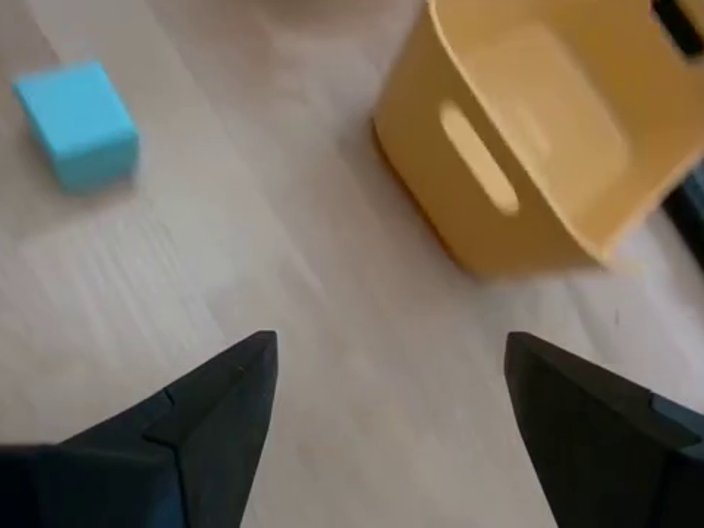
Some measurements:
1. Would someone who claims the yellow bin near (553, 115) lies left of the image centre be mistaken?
yes
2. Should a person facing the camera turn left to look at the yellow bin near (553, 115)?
yes
